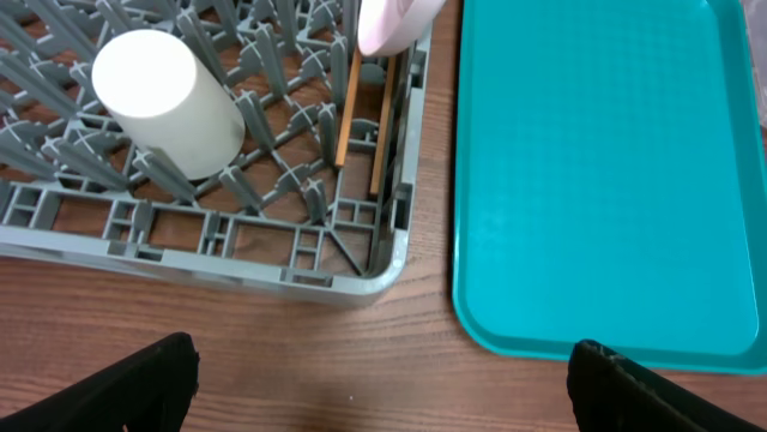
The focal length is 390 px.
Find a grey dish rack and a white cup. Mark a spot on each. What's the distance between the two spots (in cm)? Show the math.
Grey dish rack: pixel (211, 233), depth ≈ 30.2 cm
White cup: pixel (169, 103), depth ≈ 22.1 cm
Gap across the image ≈ 7.8 cm
Depth gap = 30.2 - 22.1 = 8.1 cm
Straight-line distance = √(gap across the image² + depth gap²) = √(7.8² + 8.1²) = 11.2 cm
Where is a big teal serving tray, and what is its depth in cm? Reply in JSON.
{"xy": [611, 196], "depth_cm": 36.1}
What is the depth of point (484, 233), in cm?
34.0
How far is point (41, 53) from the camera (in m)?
0.33
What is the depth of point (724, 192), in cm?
37.5
